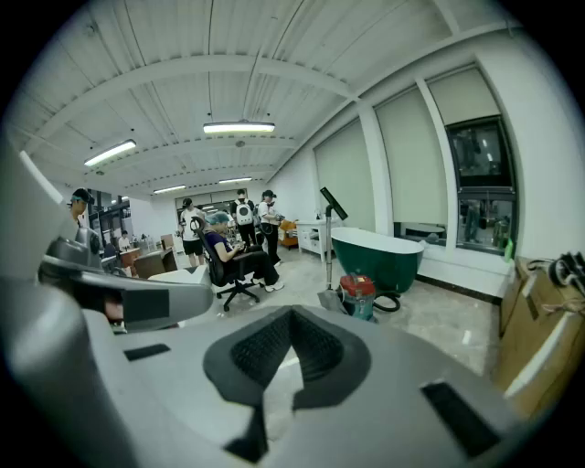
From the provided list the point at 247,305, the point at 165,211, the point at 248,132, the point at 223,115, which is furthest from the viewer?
the point at 165,211

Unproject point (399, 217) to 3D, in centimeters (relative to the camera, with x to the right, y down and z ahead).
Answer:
(153.7, -27.4, 170.5)

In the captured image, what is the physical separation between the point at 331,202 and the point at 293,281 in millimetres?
1479

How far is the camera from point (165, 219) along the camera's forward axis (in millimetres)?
4040

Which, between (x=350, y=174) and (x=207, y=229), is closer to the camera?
(x=207, y=229)

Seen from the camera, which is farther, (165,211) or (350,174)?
(165,211)

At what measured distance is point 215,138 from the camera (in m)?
2.323

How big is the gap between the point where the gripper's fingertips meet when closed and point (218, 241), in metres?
1.470

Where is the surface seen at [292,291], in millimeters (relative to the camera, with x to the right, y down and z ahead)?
(-10, 728, 1749)

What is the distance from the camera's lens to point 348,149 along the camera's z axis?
7.244 feet

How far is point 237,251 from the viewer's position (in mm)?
1618

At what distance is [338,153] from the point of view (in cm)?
243.2

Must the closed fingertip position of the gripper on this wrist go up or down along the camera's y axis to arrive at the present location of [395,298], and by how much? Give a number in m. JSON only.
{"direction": "down", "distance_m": 0.603}

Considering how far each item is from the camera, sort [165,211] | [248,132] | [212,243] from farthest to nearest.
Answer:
[165,211] > [248,132] > [212,243]

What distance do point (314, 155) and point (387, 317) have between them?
342.4 cm

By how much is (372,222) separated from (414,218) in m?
0.698

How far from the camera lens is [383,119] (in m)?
1.466

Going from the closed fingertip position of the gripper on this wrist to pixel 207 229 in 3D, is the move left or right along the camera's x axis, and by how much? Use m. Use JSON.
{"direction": "left", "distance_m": 0.983}

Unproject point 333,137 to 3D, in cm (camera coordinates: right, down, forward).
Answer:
(81.4, -203.5, 244.2)

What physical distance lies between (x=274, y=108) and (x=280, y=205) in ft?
11.560

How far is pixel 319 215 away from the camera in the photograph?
10.050 feet

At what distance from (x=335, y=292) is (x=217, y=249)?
3.906 feet

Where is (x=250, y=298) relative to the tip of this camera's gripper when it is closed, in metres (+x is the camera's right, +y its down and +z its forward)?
(-0.547, 0.756, 1.551)

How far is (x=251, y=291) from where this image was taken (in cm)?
182.7

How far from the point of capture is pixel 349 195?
244.9cm

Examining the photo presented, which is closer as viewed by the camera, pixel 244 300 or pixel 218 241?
pixel 218 241

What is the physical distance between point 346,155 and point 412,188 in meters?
1.345
